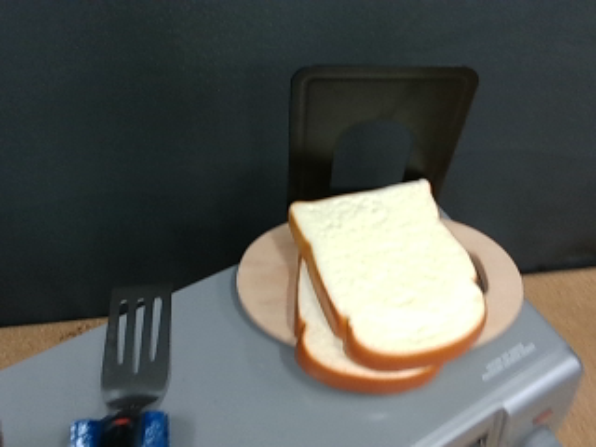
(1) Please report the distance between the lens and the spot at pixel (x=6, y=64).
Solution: around 16 inches
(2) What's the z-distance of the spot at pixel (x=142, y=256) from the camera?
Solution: around 24 inches
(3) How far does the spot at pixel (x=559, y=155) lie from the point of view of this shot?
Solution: around 24 inches
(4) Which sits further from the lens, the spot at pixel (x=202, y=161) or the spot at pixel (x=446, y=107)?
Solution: the spot at pixel (x=202, y=161)
